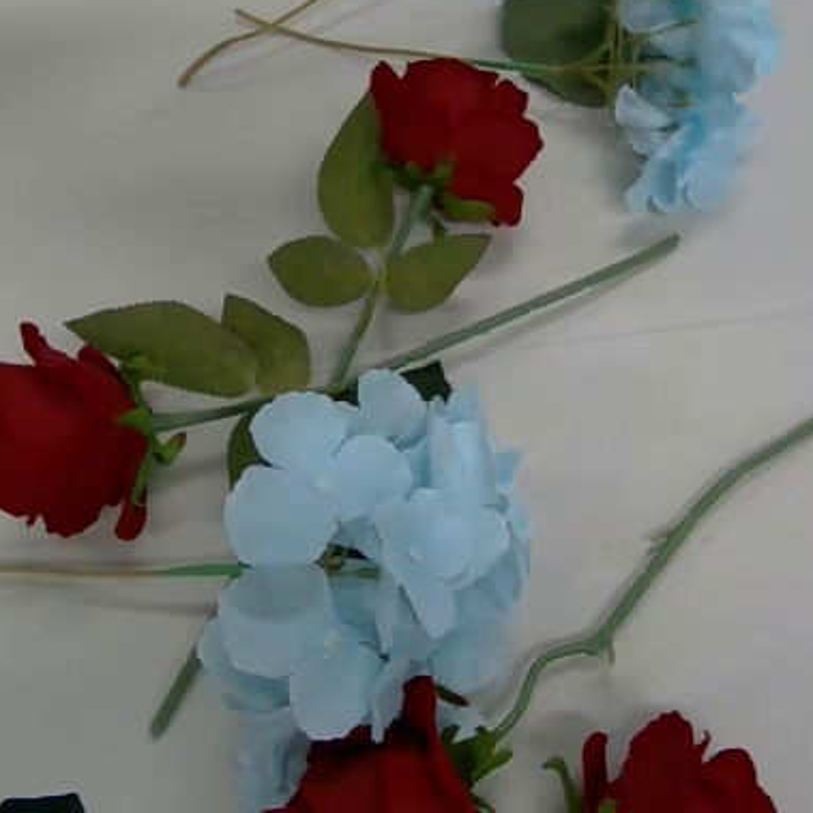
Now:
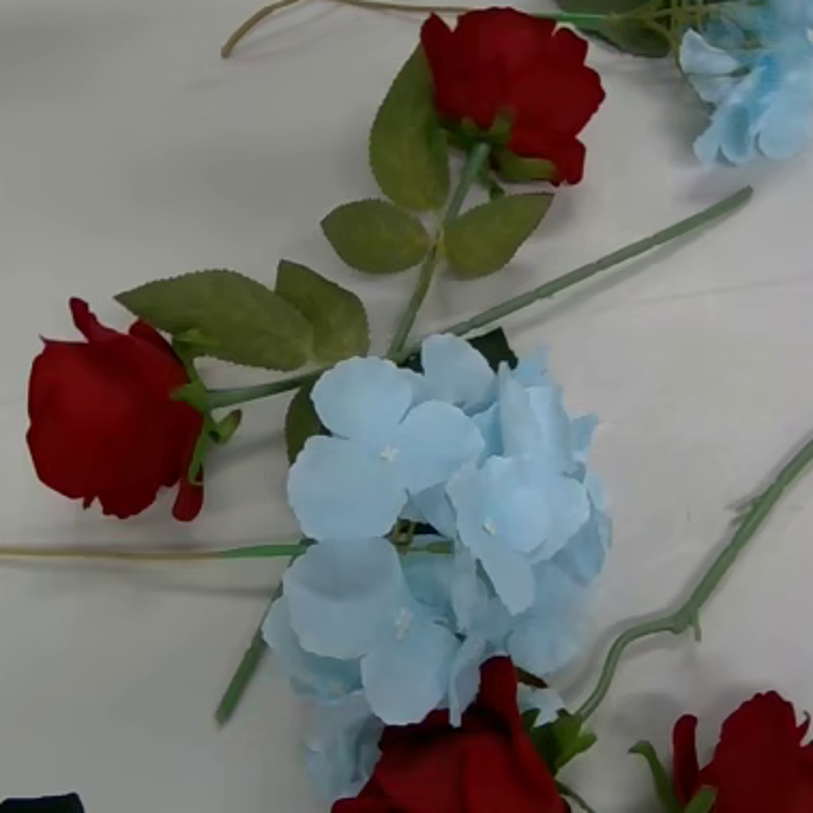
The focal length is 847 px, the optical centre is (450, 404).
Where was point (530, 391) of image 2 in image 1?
[457, 428]
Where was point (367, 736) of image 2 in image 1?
[295, 751]
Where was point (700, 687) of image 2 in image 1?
[612, 706]
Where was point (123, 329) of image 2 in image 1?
[72, 353]
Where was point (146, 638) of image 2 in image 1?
[85, 652]
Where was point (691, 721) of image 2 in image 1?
[602, 739]
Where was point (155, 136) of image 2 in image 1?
[110, 161]
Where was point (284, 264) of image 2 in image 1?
[230, 298]
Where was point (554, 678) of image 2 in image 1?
[475, 697]
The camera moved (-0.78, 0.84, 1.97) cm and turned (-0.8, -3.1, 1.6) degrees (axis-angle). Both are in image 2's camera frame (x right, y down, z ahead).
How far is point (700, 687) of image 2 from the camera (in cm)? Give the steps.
In image 1: (612, 706)
Lens distortion: small
Corrected for the turn = (612, 706) rotated by (0.8, 3.1, -1.6) degrees = (667, 691)
Disparity in x = 667 - 700 = -33 px
Pixels from centre = 667 - 450 = 217 px
Depth = (focal length * move right - pixels from centre * move ahead) / disparity = (847 * (-0.78) - 217 * 1.97) / (-33) = (-660.66 - 427.49) / (-33) = -1088.15 / (-33) = 33.0 cm
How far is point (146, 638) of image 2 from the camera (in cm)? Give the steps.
In image 1: (85, 652)
Lens distortion: small
Corrected for the turn = (85, 652) rotated by (0.8, 3.1, -1.6) degrees = (146, 643)
Disparity in y = 643 - 638 = 5 px, too small to triangulate
Estimated depth ~ 34.3 cm
